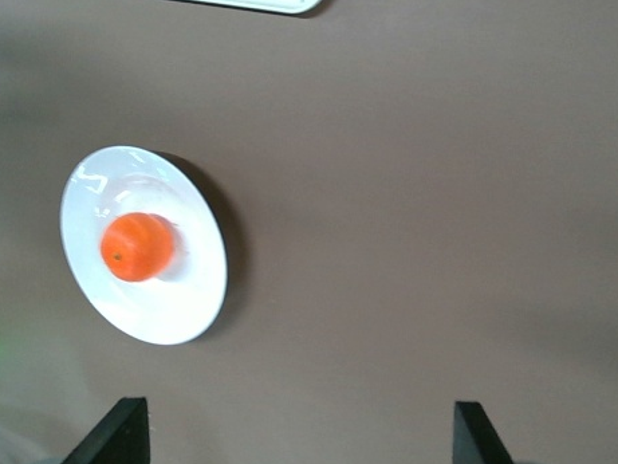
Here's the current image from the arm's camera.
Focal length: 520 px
**Question:** Need the farther of the surface at [380, 10] and the surface at [220, 282] from the camera.
**Answer:** The surface at [220, 282]

**Question:** Tell me the distance between the camera and the surface at [244, 270].
**Answer:** 566 mm

**Question:** Does the camera see the surface at [598, 377] from a shorter distance than the surface at [372, 423]?
**Answer:** Yep

**Question:** In the actual world, the surface at [598, 377] is how far from the surface at [178, 116]?
**Answer:** 471 mm

